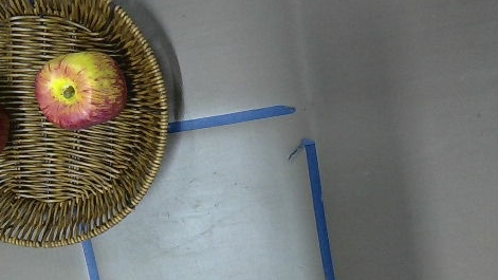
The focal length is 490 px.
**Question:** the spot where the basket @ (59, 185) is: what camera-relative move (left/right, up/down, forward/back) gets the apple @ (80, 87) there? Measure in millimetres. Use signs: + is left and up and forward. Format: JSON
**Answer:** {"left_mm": 48, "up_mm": -82, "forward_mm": 81}

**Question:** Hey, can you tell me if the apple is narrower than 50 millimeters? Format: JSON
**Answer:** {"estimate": false}

